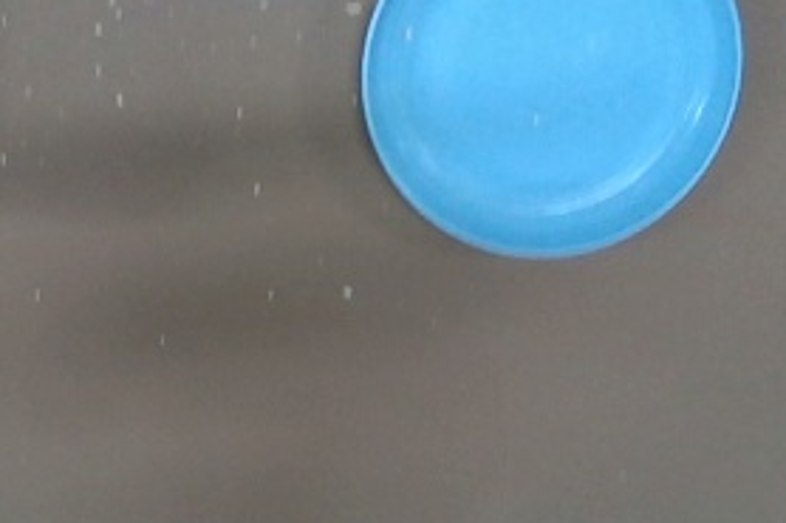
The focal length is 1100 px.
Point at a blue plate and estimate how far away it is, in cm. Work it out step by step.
Position in the image: (555, 32)
Edges: (363, 67), (739, 67)
Apparent size = 739 − 363 = 376 px
Physical size ≈ 19.6 cm
Depth = focal length × physical size / apparent size = 1100 × 19.6 / 376 = 57.3 cm
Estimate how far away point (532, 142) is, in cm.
59.6
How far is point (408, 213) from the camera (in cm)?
61.2
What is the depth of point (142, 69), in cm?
58.8
